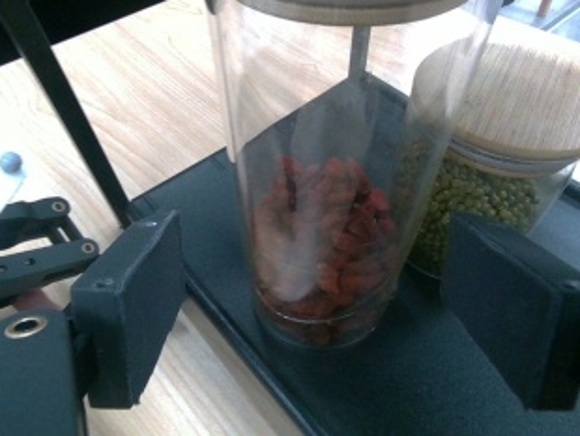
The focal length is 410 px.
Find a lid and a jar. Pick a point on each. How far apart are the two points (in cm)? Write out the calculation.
Lid: at (343, 6), depth ≈ 6.7 cm
Jar: at (541, 111), depth ≈ 13.7 cm
Offset in the image plane ≈ 7.8 cm
Depth offset = 13.7 − 6.7 = 7.0 cm
Straight-line distance = √(offset in the image plane² + depth offset²) = √(7.8² + 7.0²) = 10.5 cm
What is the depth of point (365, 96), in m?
0.081
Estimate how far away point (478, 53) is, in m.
0.087
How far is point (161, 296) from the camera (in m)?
0.086
